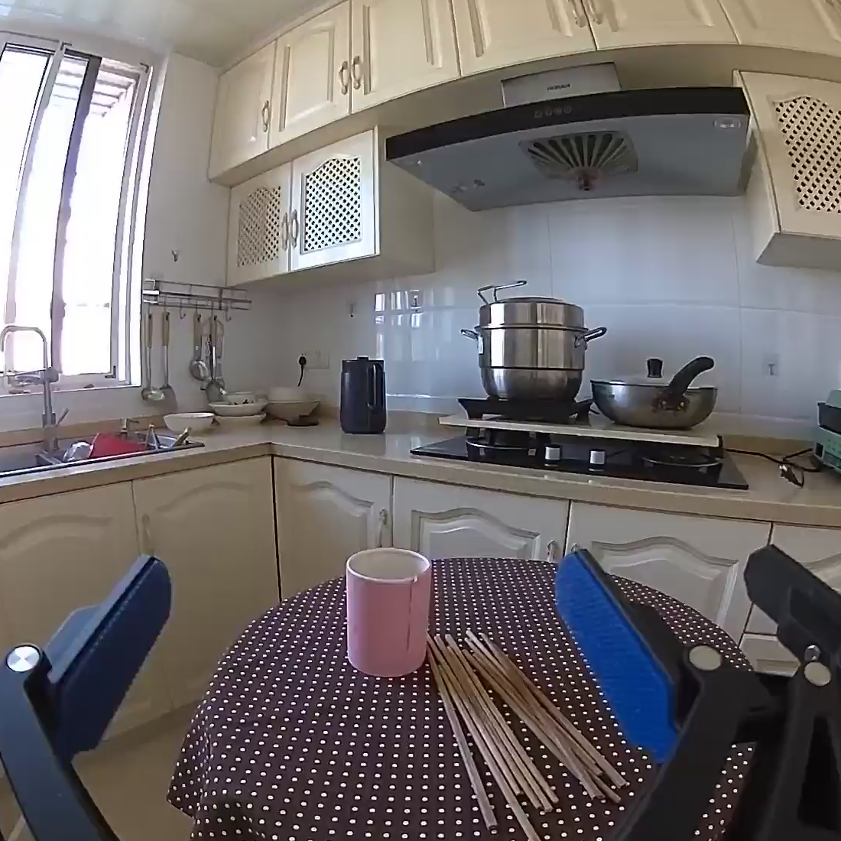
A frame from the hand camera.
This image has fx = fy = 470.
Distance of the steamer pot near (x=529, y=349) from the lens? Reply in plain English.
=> In this image, the depth of the steamer pot near (x=529, y=349) is roughly 1043 millimetres.
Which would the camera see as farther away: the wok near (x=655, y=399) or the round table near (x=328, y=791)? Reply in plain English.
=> Comparing how far the wok near (x=655, y=399) and the round table near (x=328, y=791) are from the camera, the farther is the wok.
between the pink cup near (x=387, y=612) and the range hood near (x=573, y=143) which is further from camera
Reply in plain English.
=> Between the pink cup near (x=387, y=612) and the range hood near (x=573, y=143), the greater distance from the camera belongs to the range hood.
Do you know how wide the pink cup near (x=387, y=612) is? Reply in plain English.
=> The pink cup near (x=387, y=612) has a width of 79 millimetres.
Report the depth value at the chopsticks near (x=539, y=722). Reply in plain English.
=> The depth of the chopsticks near (x=539, y=722) is 327 millimetres.
